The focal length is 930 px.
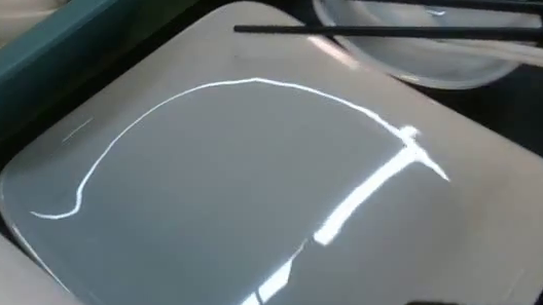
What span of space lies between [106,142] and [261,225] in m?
0.094

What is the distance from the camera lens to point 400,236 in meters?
0.502

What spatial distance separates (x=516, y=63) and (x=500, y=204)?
0.368 ft

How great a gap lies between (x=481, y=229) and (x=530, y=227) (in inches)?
0.94

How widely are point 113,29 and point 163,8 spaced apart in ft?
0.290

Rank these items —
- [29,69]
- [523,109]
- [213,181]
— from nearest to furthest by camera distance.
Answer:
1. [29,69]
2. [213,181]
3. [523,109]

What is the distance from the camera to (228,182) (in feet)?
1.652

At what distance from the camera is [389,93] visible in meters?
0.564

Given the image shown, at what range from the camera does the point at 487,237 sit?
510 millimetres

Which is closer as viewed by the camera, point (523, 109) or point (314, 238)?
point (314, 238)

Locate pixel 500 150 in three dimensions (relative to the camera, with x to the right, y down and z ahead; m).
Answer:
(0.125, -0.002, 0.543)

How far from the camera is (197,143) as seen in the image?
517 millimetres

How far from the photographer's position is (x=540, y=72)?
2.017ft

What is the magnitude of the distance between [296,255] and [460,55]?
0.622ft

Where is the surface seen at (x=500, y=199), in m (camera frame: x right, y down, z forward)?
(0.121, 0.025, 0.526)

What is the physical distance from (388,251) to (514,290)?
0.203 ft

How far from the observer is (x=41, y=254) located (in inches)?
17.29

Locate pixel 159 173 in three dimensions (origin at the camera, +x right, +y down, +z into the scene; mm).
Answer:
(-59, 11, 497)

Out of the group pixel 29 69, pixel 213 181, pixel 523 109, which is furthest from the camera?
pixel 523 109

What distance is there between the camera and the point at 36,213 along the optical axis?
0.457m

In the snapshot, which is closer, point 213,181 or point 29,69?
point 29,69

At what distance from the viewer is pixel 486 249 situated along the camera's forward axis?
0.504m
